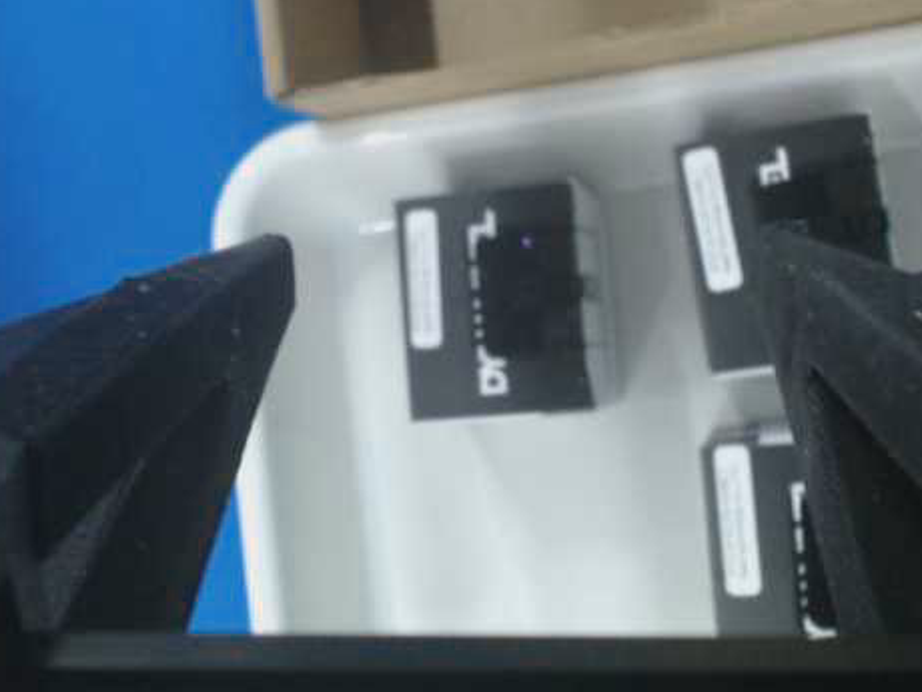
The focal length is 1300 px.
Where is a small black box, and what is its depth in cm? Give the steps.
Pixel: (502, 265)
Edge pixels: (497, 192), (512, 412)
Apparent size = sqrt((512 - 497)^2 + (412 - 192)^2) = 221 px
Physical size: about 5.3 cm
Depth = focal length * physical size / apparent size = 1300 * 5.3 / 221 = 31.2 cm
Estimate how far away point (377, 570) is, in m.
0.38
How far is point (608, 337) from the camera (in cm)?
34.7
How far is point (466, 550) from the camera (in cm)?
37.1
